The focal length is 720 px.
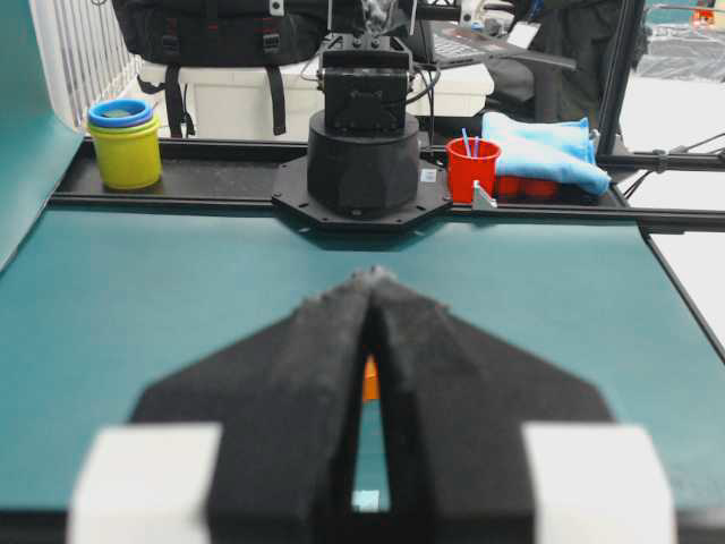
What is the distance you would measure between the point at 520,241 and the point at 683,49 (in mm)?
2915

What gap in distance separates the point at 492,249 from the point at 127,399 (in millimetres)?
408

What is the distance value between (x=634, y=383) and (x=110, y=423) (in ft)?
1.368

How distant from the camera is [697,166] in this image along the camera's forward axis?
979 millimetres

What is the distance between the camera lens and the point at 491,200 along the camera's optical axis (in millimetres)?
835

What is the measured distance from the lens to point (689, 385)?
587 mm

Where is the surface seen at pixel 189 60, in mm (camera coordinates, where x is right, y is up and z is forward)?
(-314, 406, 1413)

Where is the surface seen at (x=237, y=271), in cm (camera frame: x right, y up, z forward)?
(-11.4, -0.4, 73.2)

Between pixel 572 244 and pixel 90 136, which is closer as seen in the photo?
pixel 572 244

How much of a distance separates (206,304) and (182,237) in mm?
137

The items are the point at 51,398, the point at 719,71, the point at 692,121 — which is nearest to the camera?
the point at 51,398

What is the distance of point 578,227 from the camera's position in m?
0.822

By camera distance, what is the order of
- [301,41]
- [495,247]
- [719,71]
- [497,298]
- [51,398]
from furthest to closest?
[719,71]
[301,41]
[495,247]
[497,298]
[51,398]

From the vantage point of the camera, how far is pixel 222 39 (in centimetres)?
139.2

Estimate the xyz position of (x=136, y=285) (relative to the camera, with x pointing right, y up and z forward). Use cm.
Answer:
(-20.9, -1.7, 70.7)

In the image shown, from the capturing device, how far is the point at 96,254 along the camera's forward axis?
2.476ft

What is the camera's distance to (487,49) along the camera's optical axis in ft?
5.205

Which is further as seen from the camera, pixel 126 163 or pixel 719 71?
pixel 719 71

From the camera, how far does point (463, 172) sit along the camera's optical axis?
33.00 inches

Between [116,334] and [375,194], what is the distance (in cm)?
30.2

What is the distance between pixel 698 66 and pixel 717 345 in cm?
303.7

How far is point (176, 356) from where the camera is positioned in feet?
2.007

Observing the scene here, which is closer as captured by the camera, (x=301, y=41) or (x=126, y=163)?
(x=126, y=163)
